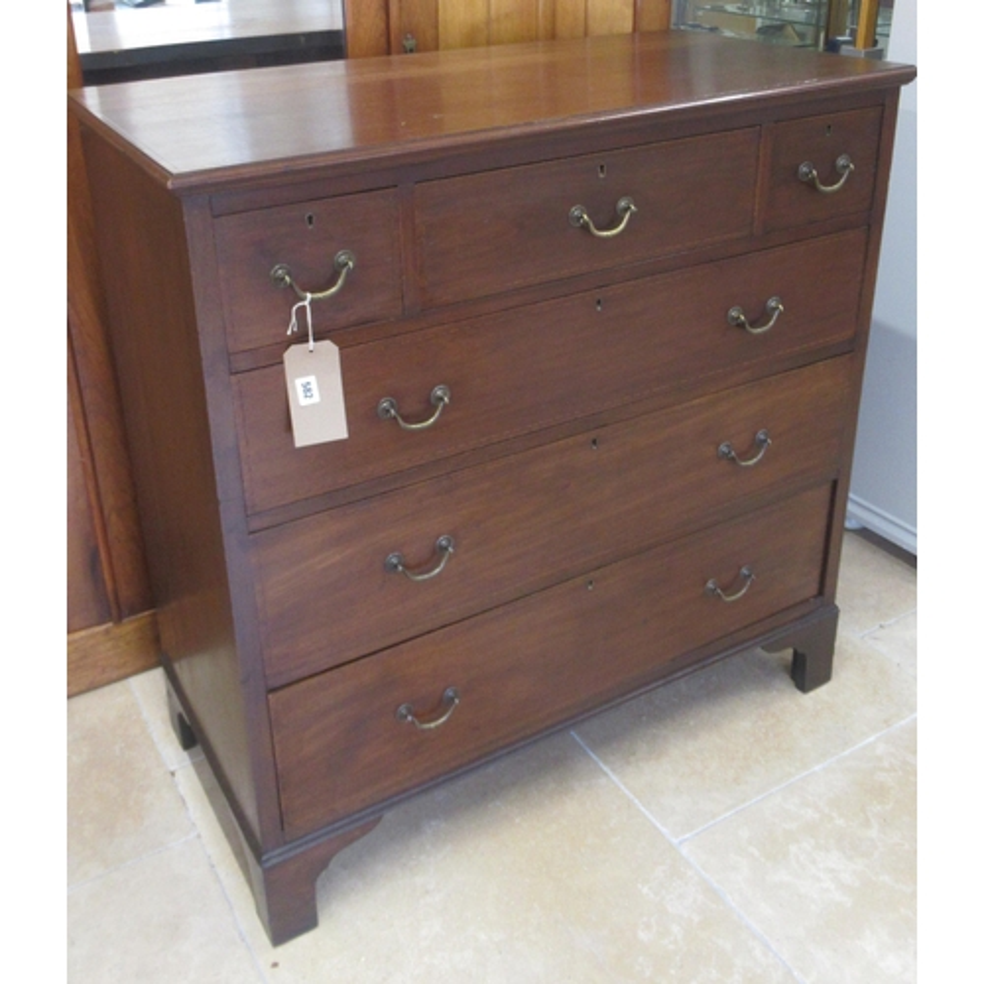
1. Can you tell how far the drawer front at pixel <548, 365> is from the camera?
227 cm
2. Depth ordering question: the spot at <634, 555> in front of the white paper tag at pixel <315, 392> relative to the camera? Write 1 for yes and 0 for no.
0
3. Give an estimate of the distance between the drawer front at pixel <548, 365> and the spot at <449, 388>.
15 cm
4. Could you estimate how far the mahogany chest of drawers at pixel <483, 396> is from the camera?
223 cm
5. How far is the mahogany chest of drawers at pixel <483, 396> from the white paper tag at pixel <315, 392>?
24 cm
6. Work out how far the spot at <705, 471> is from the camera's viewpoint.
251 cm
7. Depth of the spot at <449, 388> from the viewer?
219 cm
8. From where this photo was taken, how far away is the spot at <534, 394>?
227 cm
